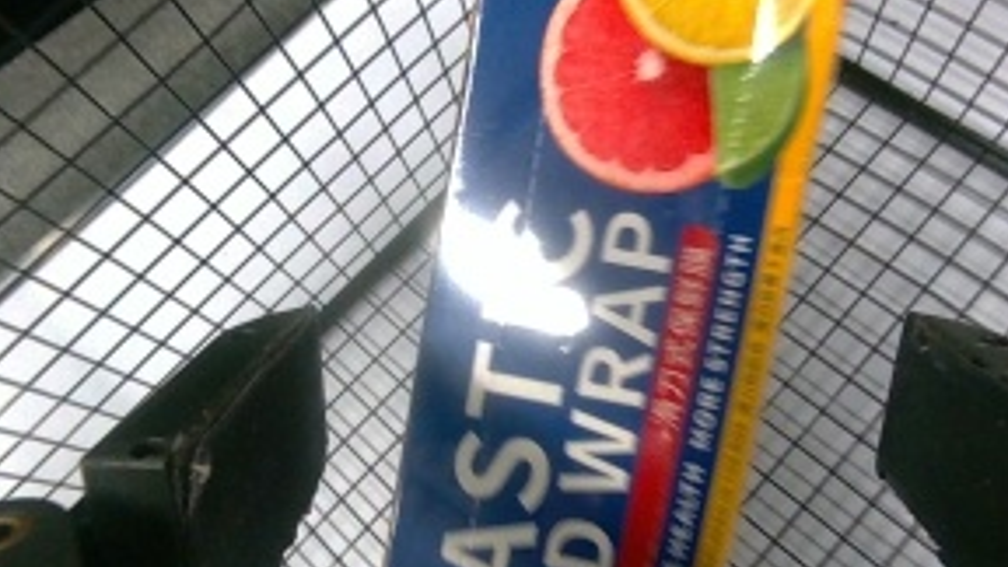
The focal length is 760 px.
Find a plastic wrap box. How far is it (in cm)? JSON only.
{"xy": [610, 337], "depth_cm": 10.9}
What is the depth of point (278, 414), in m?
0.083
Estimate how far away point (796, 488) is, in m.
0.219
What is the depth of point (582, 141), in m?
0.107
